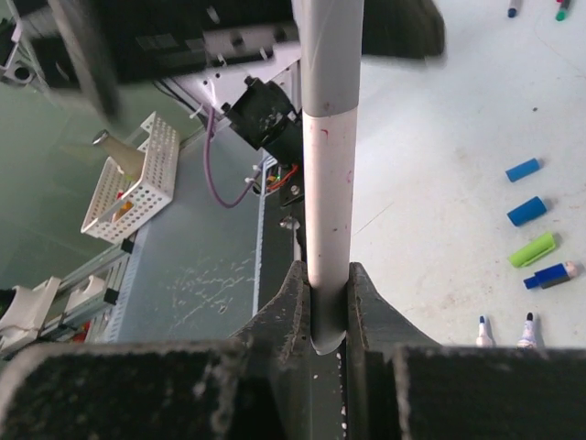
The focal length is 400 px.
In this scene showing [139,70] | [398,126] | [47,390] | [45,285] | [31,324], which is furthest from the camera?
[45,285]

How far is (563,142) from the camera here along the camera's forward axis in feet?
1.180

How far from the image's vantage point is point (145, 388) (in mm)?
34

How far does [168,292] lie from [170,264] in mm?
66

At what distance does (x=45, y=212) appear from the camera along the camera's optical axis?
1.624m

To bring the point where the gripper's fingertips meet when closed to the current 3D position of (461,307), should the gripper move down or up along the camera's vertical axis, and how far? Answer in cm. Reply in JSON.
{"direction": "down", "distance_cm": 6.2}

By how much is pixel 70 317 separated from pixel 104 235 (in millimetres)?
182

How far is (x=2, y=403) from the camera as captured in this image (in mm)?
34

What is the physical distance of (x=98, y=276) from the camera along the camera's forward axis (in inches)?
36.45

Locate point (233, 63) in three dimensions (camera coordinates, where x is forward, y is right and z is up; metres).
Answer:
(0.177, -0.026, 0.069)

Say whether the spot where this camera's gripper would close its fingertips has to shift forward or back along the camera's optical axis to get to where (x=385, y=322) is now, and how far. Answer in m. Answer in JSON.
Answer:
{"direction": "back", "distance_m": 0.063}

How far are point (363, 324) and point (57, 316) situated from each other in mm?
1028

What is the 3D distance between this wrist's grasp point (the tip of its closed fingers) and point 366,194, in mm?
370

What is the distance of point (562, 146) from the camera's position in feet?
1.176

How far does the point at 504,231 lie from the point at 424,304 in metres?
0.104

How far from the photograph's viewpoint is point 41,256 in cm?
172.0

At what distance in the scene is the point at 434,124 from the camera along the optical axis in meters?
0.490

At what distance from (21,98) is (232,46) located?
1.520m

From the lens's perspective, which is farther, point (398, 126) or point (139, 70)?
point (398, 126)

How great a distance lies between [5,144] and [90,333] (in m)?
0.982

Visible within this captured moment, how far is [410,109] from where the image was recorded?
0.532m

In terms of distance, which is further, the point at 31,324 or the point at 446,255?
the point at 31,324

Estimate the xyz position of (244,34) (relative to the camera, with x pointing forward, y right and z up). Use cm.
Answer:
(17.7, -2.1, 8.2)

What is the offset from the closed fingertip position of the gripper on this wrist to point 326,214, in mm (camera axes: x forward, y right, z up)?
(-50, -6, 19)

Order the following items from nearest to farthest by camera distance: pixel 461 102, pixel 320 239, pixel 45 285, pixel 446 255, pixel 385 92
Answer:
1. pixel 320 239
2. pixel 446 255
3. pixel 461 102
4. pixel 385 92
5. pixel 45 285

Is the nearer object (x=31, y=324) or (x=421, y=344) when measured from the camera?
(x=421, y=344)

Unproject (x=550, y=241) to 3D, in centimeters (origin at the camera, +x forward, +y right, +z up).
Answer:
(31.4, 22.0, -1.8)
